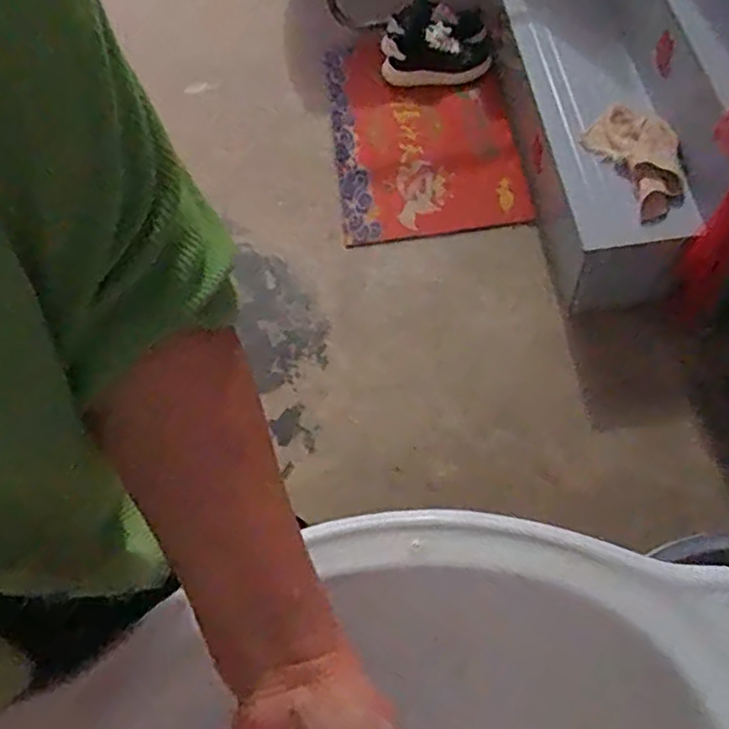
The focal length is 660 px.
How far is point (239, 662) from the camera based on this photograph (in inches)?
13.26

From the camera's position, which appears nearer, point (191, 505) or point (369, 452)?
point (191, 505)

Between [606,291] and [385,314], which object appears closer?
[606,291]

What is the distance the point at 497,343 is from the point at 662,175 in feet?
1.445

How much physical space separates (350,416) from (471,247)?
468 millimetres

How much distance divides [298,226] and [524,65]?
2.013ft

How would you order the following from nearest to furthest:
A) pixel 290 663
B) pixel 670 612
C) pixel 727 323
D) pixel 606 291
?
pixel 290 663 < pixel 670 612 < pixel 727 323 < pixel 606 291

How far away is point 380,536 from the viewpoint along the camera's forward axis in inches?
17.97

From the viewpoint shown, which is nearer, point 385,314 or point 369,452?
point 369,452

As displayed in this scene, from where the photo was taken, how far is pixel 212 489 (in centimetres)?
33.8

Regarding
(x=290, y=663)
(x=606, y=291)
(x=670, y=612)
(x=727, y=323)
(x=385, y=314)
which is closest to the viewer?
(x=290, y=663)

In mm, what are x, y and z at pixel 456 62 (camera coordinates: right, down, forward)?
(226, -741, 1592)

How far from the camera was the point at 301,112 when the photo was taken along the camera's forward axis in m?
1.737

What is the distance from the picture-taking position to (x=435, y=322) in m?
1.378

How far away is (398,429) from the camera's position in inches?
50.23

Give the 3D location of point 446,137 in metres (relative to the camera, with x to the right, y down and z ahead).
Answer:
(0.195, -0.539, 1.545)

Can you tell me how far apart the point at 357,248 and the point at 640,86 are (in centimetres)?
66.4

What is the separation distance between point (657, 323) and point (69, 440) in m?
1.149

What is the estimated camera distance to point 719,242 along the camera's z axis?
3.680 ft

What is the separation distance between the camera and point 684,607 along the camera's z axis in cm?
40.7

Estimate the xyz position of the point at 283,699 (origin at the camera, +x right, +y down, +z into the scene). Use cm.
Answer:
(-3.8, 16.0, 32.5)

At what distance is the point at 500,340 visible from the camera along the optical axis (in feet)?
4.403

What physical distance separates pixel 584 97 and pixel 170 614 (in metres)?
1.300
